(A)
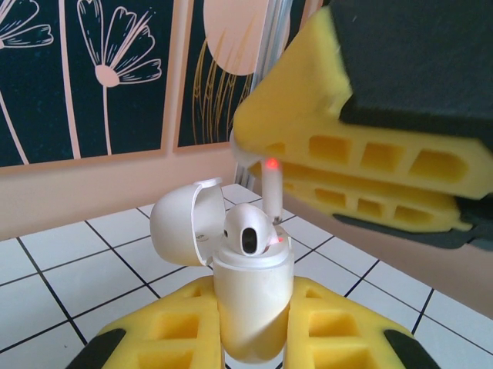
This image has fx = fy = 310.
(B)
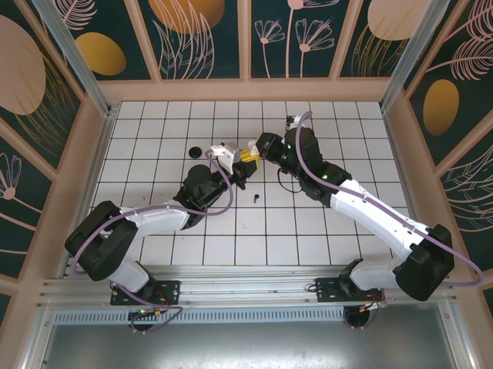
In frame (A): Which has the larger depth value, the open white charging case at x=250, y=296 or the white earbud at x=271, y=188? white earbud
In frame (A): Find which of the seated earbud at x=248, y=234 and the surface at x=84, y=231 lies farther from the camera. surface at x=84, y=231
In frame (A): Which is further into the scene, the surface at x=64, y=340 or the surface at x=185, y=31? surface at x=185, y=31
